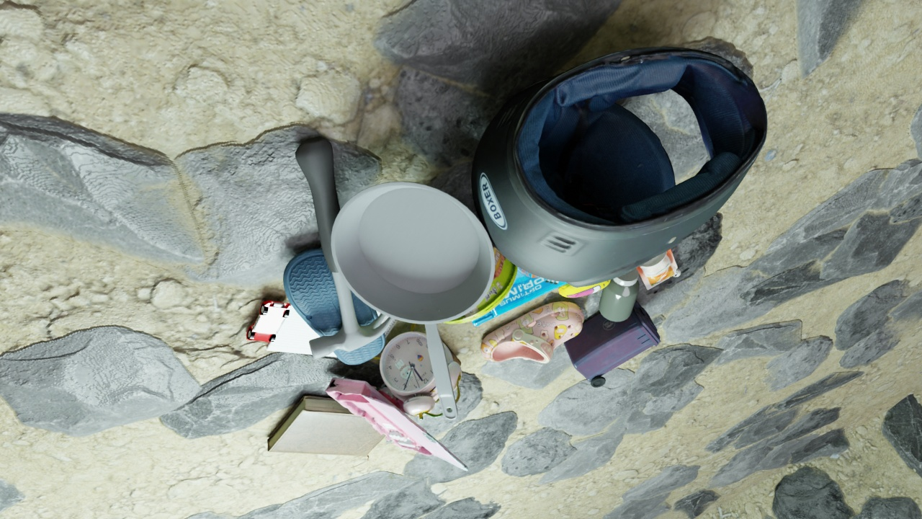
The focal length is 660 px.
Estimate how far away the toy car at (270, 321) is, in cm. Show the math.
Edges: (280, 301), (257, 341)
Real size ≈ 6.7 cm
Size in the image = √((280 - 257)² + (341 - 301)²) = 46 px
Depth = focal length · real size / size in the image = 660 · 6.7 / 46 = 96.1 cm
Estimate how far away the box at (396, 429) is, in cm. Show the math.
Edges: (338, 377), (465, 471)
Real size ≈ 26.9 cm
Size in the image = √((465 - 338)² + (471 - 377)²) = 158 px
Depth = focal length · real size / size in the image = 660 · 26.9 / 158 = 112.4 cm
